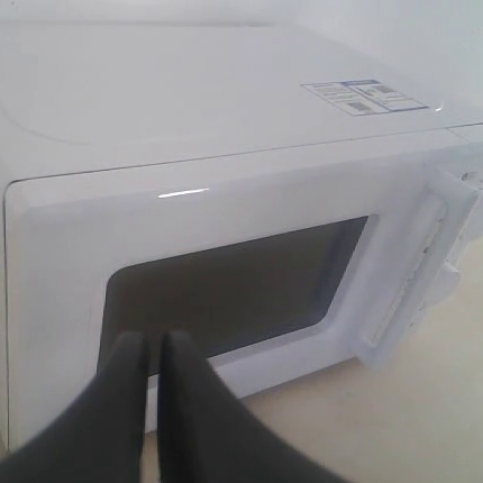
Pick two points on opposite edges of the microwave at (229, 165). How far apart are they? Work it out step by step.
Physical size ≈ 35.6 cm
Endpoints: (212, 26), (258, 390)
Size in the image = sqrt((258 - 212)^2 + (390 - 26)^2) = 367 px
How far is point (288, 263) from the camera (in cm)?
40.0
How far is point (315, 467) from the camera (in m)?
0.065
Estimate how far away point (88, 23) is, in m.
0.529
